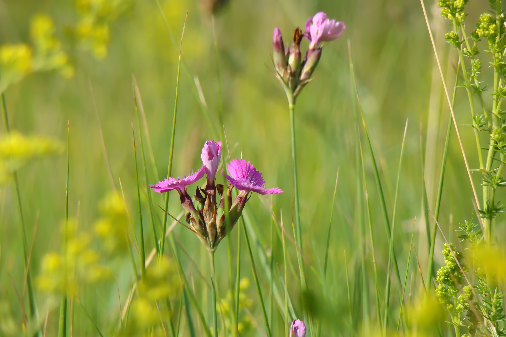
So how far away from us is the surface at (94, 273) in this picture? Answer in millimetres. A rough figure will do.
182mm
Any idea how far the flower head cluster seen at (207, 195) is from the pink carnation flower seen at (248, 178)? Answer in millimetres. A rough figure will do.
15mm
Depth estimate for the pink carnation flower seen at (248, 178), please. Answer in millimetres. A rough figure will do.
161mm
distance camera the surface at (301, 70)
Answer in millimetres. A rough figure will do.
195mm
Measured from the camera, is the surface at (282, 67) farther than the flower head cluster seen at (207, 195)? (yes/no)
yes
